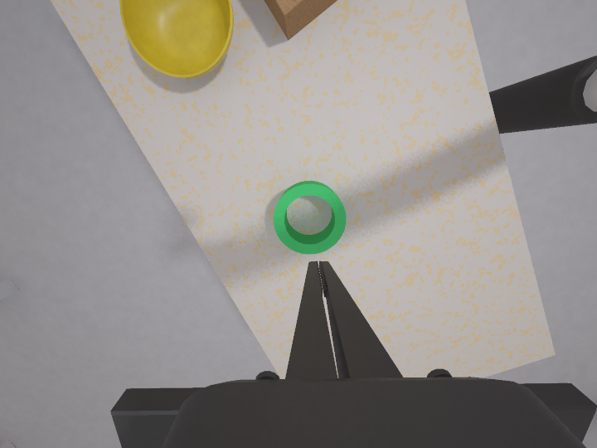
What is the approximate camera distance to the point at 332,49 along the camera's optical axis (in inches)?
13.86

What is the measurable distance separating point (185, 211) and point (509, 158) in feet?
5.040

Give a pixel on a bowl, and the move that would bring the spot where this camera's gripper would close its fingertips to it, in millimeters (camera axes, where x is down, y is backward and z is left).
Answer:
(179, 33), offset (-290, -208, 179)

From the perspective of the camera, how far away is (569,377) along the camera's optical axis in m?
1.595

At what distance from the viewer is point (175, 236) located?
1.415 m

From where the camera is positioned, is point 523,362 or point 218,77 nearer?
point 218,77

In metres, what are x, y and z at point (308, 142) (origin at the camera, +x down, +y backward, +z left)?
(-0.127, -0.386, -0.016)

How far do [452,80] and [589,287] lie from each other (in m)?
1.887

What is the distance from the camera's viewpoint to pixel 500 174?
0.391m

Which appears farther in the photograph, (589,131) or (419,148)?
(589,131)

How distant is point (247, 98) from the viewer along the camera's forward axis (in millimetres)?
372

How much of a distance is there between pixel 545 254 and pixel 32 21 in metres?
2.840

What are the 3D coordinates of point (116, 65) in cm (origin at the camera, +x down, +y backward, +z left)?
(-23.4, -36.5, 26.8)

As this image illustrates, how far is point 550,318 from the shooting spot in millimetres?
1487

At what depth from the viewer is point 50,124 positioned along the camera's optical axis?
1271 millimetres

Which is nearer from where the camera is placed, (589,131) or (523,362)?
(523,362)

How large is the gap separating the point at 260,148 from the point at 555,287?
6.313ft

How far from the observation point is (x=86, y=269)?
4.882 ft
